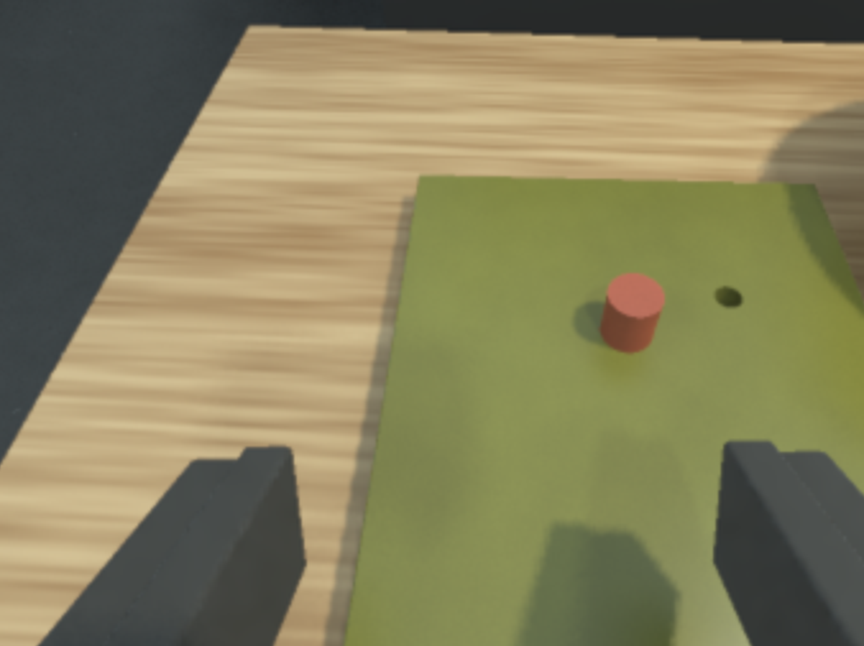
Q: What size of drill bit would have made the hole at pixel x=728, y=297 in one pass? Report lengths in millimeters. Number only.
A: 8
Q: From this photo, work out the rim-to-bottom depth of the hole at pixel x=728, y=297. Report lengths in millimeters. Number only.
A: 8
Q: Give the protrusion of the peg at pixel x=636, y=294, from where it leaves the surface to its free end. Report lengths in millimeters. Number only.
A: 15
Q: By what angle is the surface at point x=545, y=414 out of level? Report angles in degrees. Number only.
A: 0
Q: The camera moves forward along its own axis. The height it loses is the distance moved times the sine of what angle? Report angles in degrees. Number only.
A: 53
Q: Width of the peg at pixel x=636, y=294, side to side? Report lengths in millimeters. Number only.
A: 14
